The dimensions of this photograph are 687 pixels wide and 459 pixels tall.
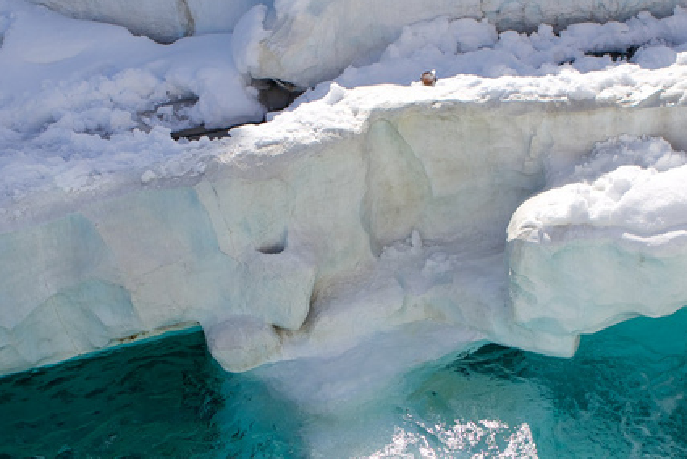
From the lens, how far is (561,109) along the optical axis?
19.9ft

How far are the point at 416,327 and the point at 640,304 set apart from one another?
142cm

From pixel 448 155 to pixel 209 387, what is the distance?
2.12 meters

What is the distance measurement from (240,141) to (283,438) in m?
1.83

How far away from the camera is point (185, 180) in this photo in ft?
19.6

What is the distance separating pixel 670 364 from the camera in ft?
19.4

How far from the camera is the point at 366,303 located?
624 centimetres

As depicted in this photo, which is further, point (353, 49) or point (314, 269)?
point (353, 49)

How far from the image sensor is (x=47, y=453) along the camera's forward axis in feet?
19.2

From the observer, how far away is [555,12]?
7.40 meters

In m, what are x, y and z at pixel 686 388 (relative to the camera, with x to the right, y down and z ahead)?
(2.01, 0.93, 5.71)

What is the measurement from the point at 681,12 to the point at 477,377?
9.78 feet

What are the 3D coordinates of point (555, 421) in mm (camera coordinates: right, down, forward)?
(1237, 1119, 5699)

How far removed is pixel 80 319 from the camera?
6.28m

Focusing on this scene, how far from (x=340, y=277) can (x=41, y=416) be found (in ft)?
6.73

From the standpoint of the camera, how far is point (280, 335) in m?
6.17

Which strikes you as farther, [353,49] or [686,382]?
[353,49]

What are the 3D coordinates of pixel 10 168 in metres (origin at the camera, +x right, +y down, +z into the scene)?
(-2.01, -0.36, 6.13)

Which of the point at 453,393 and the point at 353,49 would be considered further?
the point at 353,49

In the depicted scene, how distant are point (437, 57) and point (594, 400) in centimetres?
270

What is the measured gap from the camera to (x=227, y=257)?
616 cm
